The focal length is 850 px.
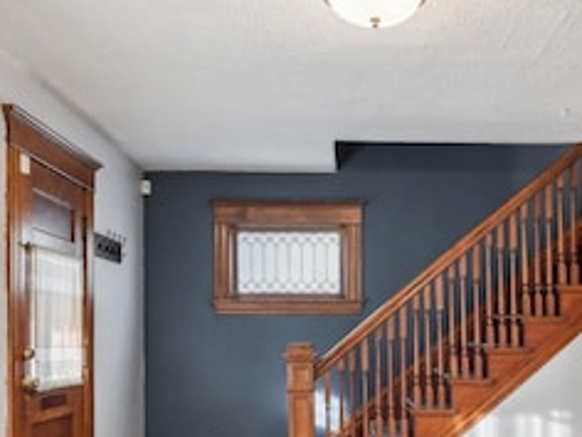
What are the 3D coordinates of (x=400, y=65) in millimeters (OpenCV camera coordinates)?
(597, -798, 4632)

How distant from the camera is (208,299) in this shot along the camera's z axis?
24.5 feet

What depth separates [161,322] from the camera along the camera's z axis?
7.45m

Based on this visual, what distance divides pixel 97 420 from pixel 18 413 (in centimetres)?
155

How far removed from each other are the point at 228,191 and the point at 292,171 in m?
0.59

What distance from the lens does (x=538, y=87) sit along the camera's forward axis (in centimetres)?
499

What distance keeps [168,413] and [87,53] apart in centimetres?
371

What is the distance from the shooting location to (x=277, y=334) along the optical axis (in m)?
7.35

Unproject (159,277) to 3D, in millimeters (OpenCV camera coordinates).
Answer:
(-1123, 534, 7512)

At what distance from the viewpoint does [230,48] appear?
440cm

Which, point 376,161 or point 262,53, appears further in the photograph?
point 376,161

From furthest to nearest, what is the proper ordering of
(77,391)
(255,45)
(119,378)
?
(119,378) → (77,391) → (255,45)

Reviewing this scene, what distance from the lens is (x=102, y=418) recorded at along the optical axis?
20.2 feet

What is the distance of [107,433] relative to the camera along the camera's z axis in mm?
6236

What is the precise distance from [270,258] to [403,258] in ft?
3.80

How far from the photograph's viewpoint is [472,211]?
727 centimetres

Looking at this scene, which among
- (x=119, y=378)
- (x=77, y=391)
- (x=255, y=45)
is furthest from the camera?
(x=119, y=378)

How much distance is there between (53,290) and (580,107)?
137 inches

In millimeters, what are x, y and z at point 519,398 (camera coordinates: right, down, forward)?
(1622, 1274, 5784)

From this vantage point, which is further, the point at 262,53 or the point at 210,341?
the point at 210,341

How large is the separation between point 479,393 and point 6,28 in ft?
12.1

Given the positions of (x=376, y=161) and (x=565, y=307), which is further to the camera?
(x=376, y=161)

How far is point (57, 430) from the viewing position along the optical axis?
5225 mm
